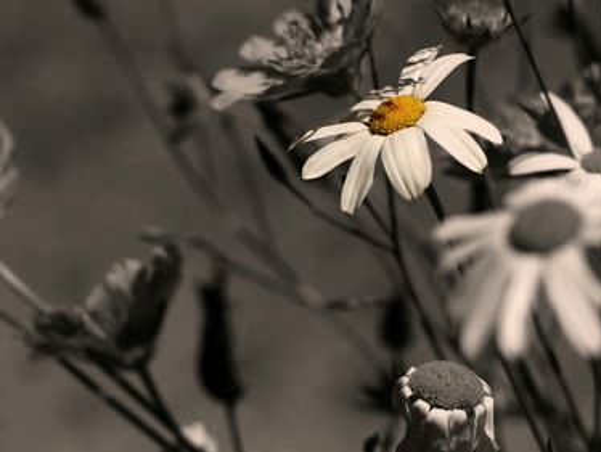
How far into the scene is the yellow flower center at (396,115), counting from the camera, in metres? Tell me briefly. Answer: The distance between the lens and the yellow flower center at (396,115) is 0.337 m.
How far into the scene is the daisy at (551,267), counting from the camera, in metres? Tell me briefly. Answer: The distance between the lens and the daisy at (551,267) is 0.252 m.
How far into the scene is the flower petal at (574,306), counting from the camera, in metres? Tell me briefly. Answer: The distance between the lens and the flower petal at (574,306) is 0.244 m.
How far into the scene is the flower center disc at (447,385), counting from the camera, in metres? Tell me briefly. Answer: The distance between the lens and the flower center disc at (447,385) is 0.333 m.
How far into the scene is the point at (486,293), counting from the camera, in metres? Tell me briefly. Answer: The distance between the lens and the point at (486,293) is 0.247 m.
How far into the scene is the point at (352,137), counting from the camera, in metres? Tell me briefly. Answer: The distance between the lens and the point at (352,137) is 0.340 m.
